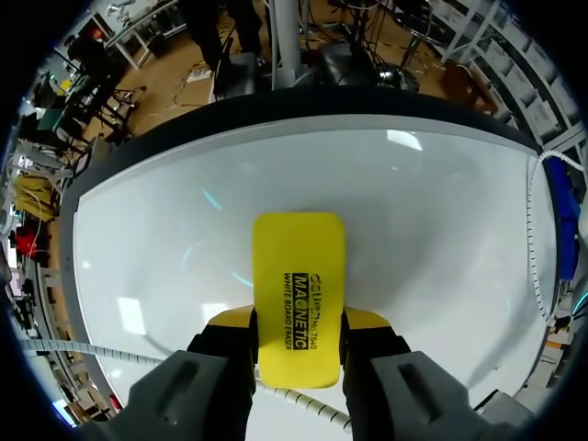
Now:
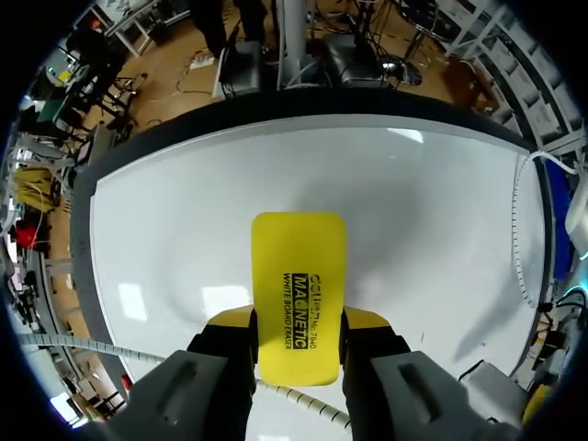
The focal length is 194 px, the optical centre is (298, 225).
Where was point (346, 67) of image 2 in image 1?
[342, 76]
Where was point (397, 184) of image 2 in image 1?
[402, 194]
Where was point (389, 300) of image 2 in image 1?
hidden
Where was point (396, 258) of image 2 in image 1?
[402, 284]
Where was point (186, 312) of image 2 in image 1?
[165, 340]
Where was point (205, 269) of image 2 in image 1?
[180, 297]
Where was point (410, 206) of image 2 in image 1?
[418, 220]
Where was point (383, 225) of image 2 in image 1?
[387, 245]
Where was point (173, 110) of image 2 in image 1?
hidden
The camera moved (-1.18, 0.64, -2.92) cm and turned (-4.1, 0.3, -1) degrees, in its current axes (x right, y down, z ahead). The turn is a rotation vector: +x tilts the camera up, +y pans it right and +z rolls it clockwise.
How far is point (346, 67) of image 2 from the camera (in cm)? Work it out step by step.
In image 1: (342, 76)
Lens distortion: too large to triangulate
Estimated depth ≈ 63.8 cm
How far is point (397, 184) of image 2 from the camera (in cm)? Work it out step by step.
In image 1: (402, 194)
Lens distortion: too large to triangulate
Estimated depth ≈ 16.2 cm
